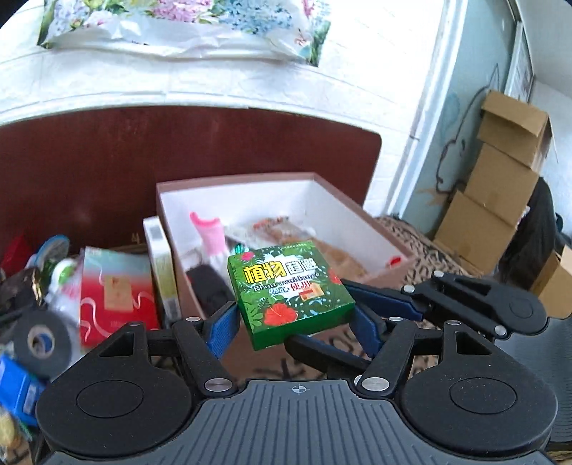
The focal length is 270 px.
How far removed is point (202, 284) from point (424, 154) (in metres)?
0.770

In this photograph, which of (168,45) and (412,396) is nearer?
(412,396)

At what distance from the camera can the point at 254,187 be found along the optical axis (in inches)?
17.79

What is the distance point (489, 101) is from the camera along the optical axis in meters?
0.846

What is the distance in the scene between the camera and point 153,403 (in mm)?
49

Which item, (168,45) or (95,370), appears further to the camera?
(168,45)

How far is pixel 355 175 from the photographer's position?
0.602 m

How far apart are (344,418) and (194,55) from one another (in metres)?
0.414

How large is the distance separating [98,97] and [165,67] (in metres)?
0.105

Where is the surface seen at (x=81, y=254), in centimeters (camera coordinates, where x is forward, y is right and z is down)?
(28.3, -30.0, 1.6)

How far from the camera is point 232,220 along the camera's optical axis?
0.461m

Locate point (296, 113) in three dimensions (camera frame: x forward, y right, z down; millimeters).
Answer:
(433, 0, -229)

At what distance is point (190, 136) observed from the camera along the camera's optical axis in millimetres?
347

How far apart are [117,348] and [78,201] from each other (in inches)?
13.77

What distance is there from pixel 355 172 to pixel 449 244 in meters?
0.879

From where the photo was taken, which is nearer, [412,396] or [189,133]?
[412,396]

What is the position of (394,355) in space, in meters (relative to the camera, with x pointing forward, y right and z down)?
(0.073, 0.030, 0.034)

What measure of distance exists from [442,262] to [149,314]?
633 mm

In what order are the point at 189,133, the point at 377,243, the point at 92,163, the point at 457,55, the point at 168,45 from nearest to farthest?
1. the point at 168,45
2. the point at 92,163
3. the point at 189,133
4. the point at 377,243
5. the point at 457,55

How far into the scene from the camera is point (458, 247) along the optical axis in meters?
1.154

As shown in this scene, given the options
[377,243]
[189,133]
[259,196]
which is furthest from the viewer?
[259,196]

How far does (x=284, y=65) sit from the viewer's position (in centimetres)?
39.3

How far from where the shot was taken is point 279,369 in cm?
29.7
